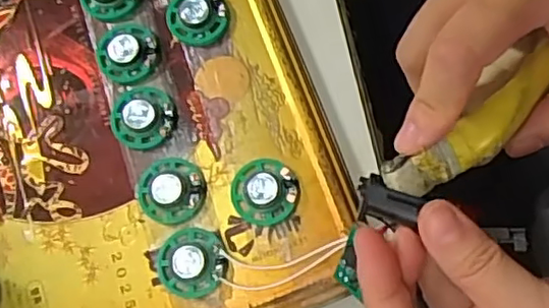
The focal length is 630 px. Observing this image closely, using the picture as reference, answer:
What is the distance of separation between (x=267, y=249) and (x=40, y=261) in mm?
97

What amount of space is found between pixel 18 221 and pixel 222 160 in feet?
0.299

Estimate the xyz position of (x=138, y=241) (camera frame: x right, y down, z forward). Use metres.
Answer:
(-0.057, 0.037, 0.272)

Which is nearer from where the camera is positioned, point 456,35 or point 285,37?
point 456,35

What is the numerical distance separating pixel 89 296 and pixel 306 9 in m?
0.164

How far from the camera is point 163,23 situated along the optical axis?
0.295 meters

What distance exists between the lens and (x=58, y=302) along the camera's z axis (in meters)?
0.270

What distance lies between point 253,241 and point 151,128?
0.217 feet

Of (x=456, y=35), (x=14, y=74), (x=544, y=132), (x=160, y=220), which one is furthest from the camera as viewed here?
(x=14, y=74)

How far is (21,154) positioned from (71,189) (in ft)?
0.095

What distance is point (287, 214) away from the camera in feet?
0.865

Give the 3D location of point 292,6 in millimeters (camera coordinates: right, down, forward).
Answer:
(9, -73, 307)

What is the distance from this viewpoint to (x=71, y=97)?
0.958 feet

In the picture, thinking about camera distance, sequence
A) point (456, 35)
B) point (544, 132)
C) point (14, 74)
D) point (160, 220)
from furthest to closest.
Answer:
1. point (14, 74)
2. point (160, 220)
3. point (544, 132)
4. point (456, 35)

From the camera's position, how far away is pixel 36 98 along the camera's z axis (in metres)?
0.294

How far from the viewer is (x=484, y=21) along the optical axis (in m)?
0.185

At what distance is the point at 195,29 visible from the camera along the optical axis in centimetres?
28.7

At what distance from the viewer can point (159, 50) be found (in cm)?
28.8

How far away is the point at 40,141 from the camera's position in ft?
0.945

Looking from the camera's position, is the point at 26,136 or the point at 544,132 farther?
the point at 26,136

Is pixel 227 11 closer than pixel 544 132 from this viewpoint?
No

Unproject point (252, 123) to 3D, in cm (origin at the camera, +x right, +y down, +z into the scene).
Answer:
(-1.0, -1.4, 27.8)
